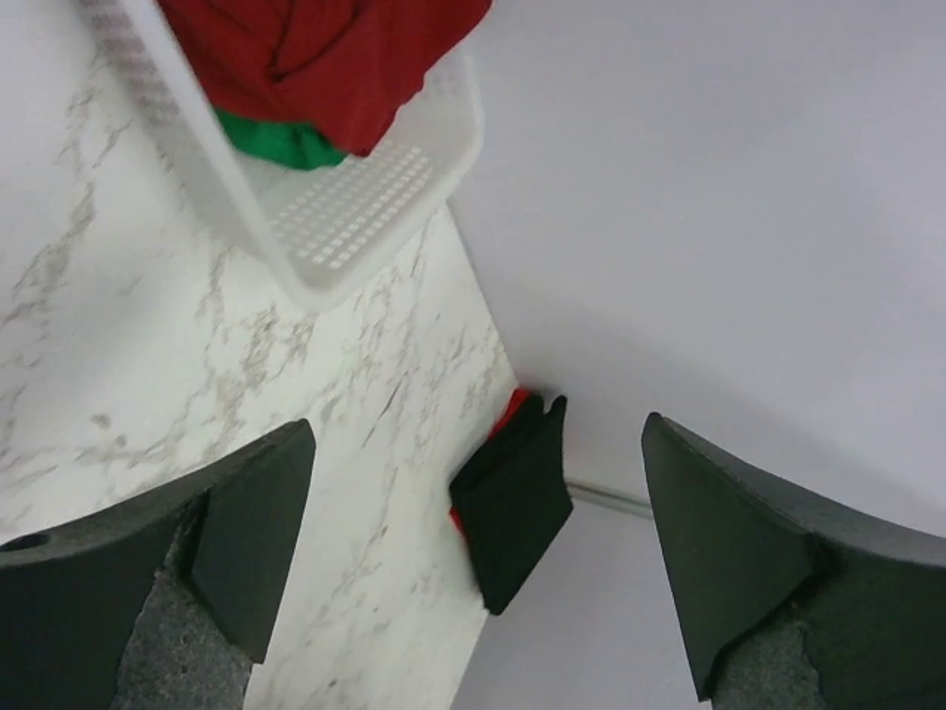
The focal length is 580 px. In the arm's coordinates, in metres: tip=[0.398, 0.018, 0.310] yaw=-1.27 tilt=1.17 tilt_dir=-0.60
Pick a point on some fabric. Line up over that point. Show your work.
Fabric: pixel (330, 65)
Going straight down, the gripper lands: left of the picture
Gap right in the picture ≈ 0.176 m
Gap up in the picture ≈ 0.137 m
Picture right, in the arm's axes = (cos(yaw), sin(yaw)) = (cos(-1.27), sin(-1.27)) = (0.296, -0.955)
Picture up, in the arm's axes = (-sin(yaw), cos(yaw)) = (0.955, 0.296)
Move = gap right × picture right + gap up × picture up = 0.176 × (0.296, -0.955) + 0.137 × (0.955, 0.296) = (0.183, -0.128) m
Target = tip + move = (0.398, 0.018) + (0.183, -0.128) = (0.581, -0.110) m
Distance to move = √(0.183² + (-0.128)²) = 0.223 m
Lined up already (within 0.02 m)? 0.223 ≥ 0.02, so no
